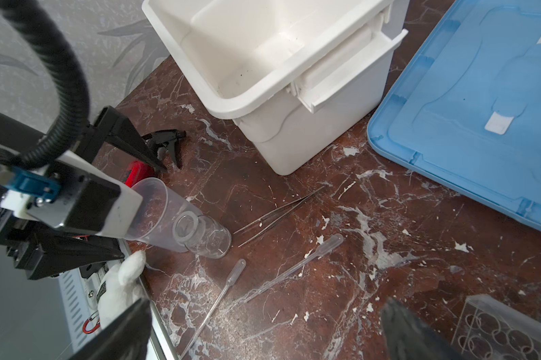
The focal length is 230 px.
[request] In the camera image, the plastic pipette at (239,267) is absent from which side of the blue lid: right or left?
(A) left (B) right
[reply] B
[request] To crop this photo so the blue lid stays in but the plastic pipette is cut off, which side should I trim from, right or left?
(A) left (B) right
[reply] A
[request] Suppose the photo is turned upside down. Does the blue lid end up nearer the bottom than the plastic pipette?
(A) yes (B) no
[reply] A
